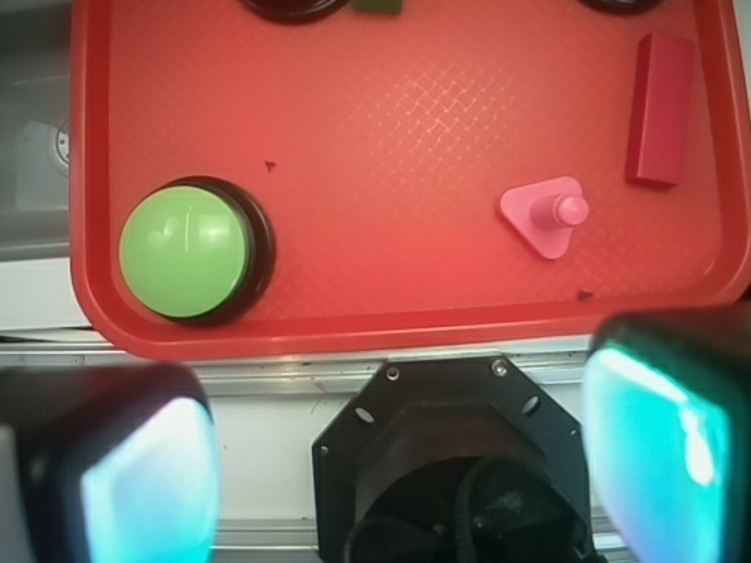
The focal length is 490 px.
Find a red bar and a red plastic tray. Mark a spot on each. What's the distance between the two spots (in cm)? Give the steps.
Red bar: pixel (663, 108), depth ≈ 28.7 cm
Red plastic tray: pixel (399, 136), depth ≈ 29.9 cm
Gap in the image plane ≈ 15.8 cm
Depth gap = 29.9 - 28.7 = 1.2 cm
Distance = sqrt(gap in the image plane^2 + depth gap^2) = sqrt(15.8^2 + 1.2^2) = 15.8 cm
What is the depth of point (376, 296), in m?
0.293
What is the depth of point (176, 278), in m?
0.257
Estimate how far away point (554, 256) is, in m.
0.283
